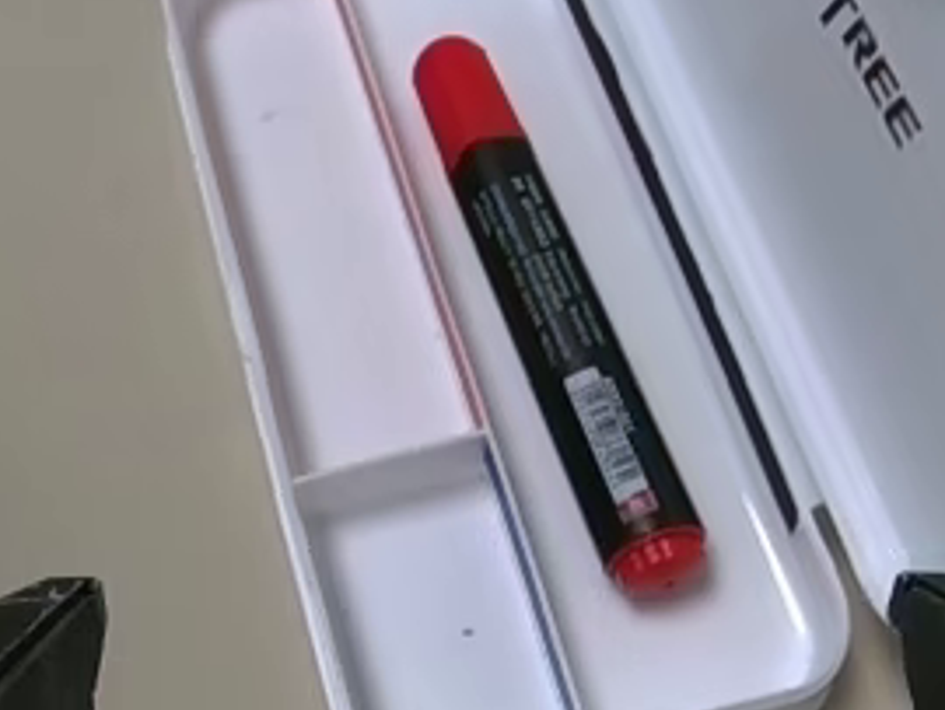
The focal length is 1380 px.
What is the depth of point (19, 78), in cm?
30.2
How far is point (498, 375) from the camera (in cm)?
26.1
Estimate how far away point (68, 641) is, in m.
0.113
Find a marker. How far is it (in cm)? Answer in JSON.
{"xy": [642, 522], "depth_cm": 23.5}
